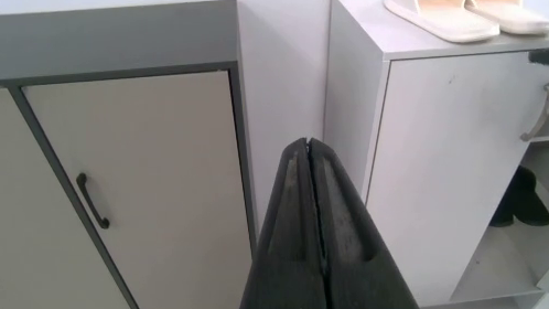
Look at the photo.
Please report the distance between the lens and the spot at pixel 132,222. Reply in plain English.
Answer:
Seen from the camera, the spot at pixel 132,222 lies at a depth of 50.1 centimeters.
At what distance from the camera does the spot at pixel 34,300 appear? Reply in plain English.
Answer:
From the lens, the spot at pixel 34,300 is about 59.1 centimeters away.
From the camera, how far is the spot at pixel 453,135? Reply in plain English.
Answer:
The range from the camera to the spot at pixel 453,135 is 46.6 centimeters.
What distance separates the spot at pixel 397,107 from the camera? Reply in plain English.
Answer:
The spot at pixel 397,107 lies at roughly 43.2 centimeters from the camera.
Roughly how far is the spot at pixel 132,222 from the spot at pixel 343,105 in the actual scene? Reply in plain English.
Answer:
In the real scene, the spot at pixel 132,222 and the spot at pixel 343,105 are separated by 35.9 centimeters, point to point.
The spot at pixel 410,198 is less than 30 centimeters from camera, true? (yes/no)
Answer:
no
